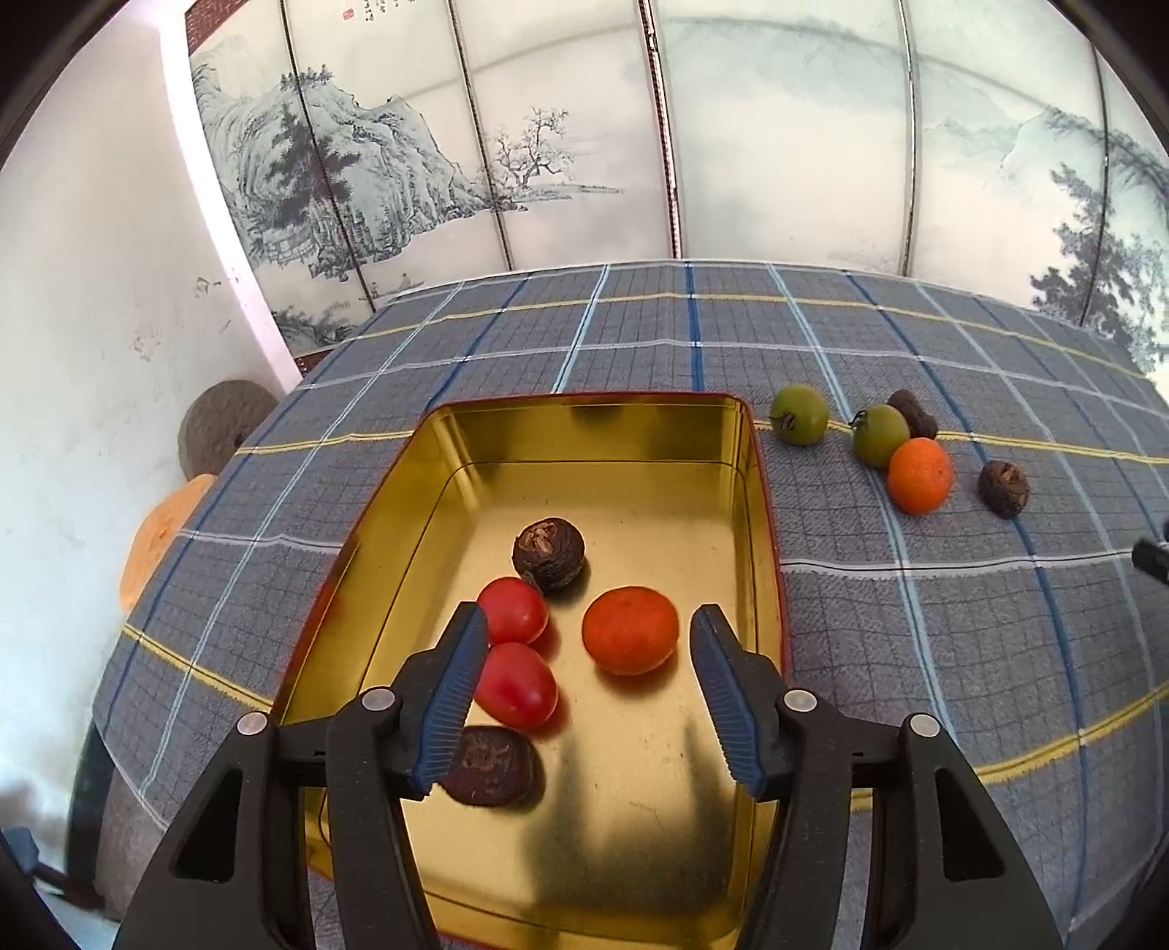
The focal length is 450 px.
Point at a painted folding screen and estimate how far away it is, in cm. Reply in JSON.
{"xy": [658, 147], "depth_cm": 64.9}
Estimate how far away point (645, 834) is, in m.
0.13
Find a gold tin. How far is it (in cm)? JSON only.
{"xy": [760, 468], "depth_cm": 17.4}
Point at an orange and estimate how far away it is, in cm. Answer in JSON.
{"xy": [630, 631], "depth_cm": 15.6}
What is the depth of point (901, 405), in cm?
22.0
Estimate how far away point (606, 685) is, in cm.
17.1
